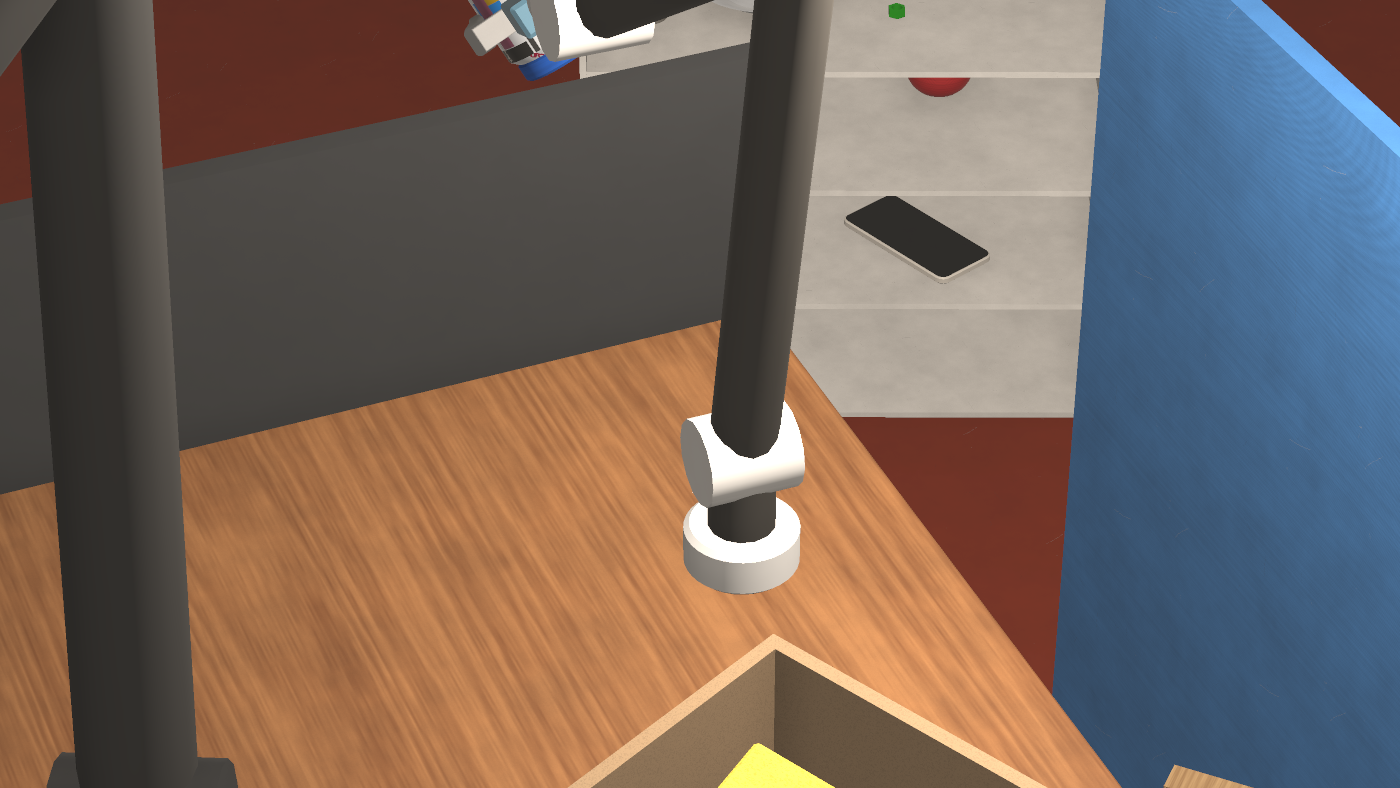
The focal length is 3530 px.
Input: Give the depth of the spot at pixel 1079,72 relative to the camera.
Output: 3.48 metres
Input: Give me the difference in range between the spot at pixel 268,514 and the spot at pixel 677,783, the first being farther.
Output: 0.33 metres
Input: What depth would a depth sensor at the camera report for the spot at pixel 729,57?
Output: 2.57 metres
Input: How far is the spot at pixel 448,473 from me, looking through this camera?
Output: 2.54 metres
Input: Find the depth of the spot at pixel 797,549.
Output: 2.43 metres
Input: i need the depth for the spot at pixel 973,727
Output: 2.32 metres
